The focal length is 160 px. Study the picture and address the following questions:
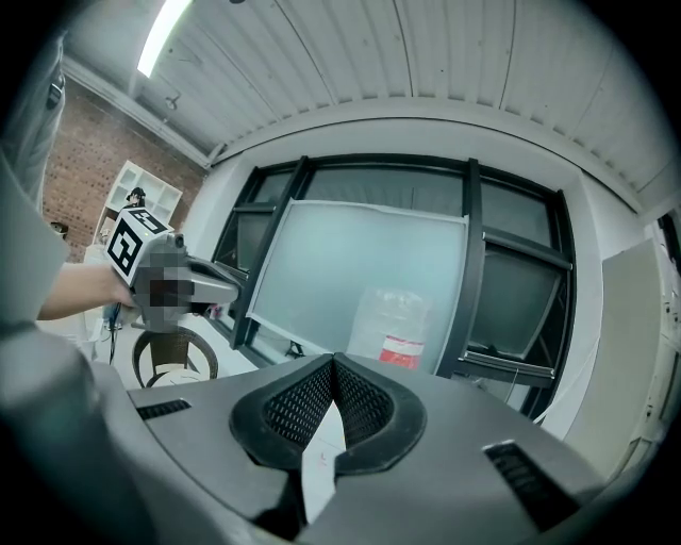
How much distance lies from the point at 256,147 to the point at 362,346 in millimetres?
2371

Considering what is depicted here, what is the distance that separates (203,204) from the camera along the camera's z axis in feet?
5.83

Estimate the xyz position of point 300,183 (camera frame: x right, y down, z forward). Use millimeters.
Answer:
(-433, -985, 1617)

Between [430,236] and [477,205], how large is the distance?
1.355 feet

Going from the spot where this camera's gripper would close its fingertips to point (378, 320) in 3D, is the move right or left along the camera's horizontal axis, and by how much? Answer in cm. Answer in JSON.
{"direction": "right", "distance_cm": 13.1}

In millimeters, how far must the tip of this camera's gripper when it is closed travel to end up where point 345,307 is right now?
1065

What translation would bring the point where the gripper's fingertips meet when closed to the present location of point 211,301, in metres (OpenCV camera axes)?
(-0.159, -0.016, 0.067)

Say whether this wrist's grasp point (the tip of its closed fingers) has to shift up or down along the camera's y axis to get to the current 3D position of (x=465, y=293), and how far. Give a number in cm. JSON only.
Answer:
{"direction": "down", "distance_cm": 7.0}

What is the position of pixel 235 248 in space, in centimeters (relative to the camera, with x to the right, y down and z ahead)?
(-131.6, -30.9, 181.9)

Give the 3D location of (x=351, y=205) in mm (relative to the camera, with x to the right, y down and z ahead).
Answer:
(100, -572, 1312)

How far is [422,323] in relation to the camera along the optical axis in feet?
1.51

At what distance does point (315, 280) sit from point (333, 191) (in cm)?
91.5

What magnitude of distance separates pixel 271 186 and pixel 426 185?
1798mm

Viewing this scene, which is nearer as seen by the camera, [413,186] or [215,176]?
[413,186]

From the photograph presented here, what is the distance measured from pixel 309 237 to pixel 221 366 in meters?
1.32

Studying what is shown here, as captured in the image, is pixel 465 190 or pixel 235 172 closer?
pixel 465 190

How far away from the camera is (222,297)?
0.18 metres

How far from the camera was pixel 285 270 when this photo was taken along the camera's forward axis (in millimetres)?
1399

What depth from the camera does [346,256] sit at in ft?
4.03

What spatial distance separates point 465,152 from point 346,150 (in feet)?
3.57

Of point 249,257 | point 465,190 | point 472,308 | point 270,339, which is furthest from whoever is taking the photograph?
point 249,257

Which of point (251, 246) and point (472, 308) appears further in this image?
point (251, 246)

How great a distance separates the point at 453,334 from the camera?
2.645 feet

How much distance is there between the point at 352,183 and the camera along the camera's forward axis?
1.45m

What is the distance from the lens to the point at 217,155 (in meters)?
1.86

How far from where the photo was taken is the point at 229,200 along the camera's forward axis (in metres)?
1.77

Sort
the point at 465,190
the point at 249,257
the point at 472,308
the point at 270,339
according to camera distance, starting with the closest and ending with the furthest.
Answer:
the point at 472,308 < the point at 465,190 < the point at 270,339 < the point at 249,257
